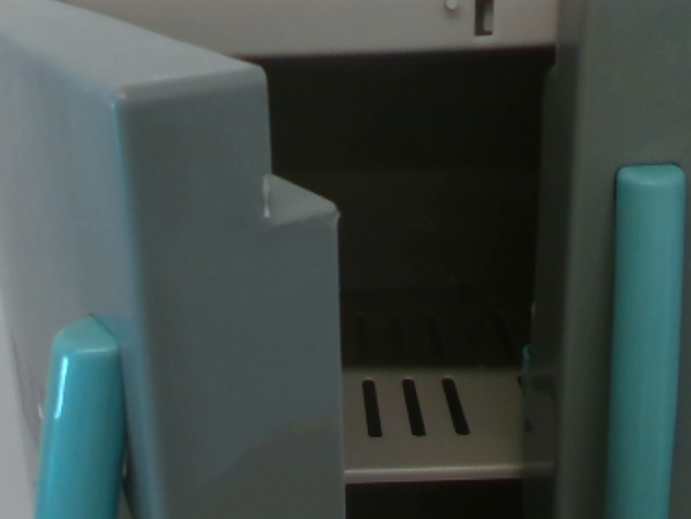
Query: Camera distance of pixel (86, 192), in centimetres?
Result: Around 24.2 centimetres.
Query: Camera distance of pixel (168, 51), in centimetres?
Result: Around 24.3 centimetres.
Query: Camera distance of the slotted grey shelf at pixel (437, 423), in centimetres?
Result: Around 43.6 centimetres.
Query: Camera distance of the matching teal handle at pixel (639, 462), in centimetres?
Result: Around 32.3 centimetres.
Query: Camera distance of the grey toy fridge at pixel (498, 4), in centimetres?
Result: Around 34.4 centimetres.
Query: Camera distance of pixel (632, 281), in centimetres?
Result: Around 31.4 centimetres.
